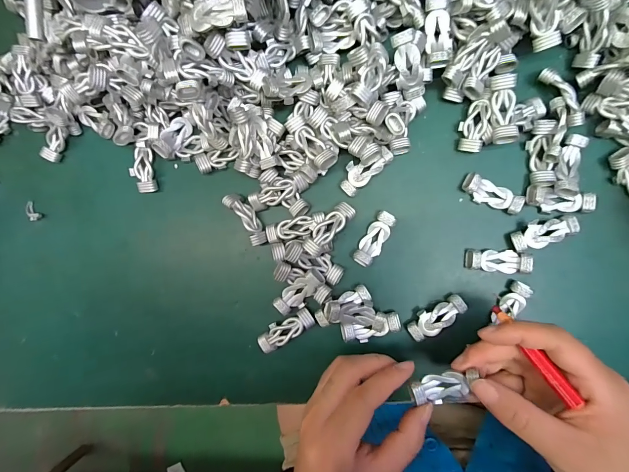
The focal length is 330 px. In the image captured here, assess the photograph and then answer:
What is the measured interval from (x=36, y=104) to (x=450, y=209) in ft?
1.123

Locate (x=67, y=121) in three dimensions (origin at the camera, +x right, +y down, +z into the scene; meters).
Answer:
(-0.199, -0.092, 0.267)

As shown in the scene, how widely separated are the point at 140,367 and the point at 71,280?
3.72 inches

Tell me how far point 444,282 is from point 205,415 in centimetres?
98.9

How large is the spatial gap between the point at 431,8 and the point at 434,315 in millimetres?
207

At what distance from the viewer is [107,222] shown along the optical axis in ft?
0.907

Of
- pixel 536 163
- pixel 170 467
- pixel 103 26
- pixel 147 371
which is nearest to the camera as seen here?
pixel 103 26

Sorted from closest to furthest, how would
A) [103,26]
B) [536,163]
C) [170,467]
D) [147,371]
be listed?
[103,26], [536,163], [147,371], [170,467]

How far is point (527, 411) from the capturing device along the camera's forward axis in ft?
0.566

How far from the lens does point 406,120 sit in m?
0.235

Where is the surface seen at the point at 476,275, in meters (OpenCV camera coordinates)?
(0.118, 0.029, 0.240)

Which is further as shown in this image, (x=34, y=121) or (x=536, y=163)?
(x=34, y=121)

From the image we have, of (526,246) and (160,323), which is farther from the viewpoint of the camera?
(160,323)

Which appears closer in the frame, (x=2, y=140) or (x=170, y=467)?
(x=2, y=140)

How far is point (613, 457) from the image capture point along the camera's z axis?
0.534ft

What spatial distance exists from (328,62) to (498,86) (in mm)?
117

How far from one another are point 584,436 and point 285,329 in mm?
180

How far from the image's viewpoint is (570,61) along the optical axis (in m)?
0.230

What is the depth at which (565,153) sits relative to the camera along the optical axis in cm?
22.9

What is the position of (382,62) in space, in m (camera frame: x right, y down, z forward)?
(0.045, -0.116, 0.220)

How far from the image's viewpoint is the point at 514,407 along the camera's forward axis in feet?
0.571

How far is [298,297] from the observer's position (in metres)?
0.249

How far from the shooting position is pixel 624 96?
213 millimetres
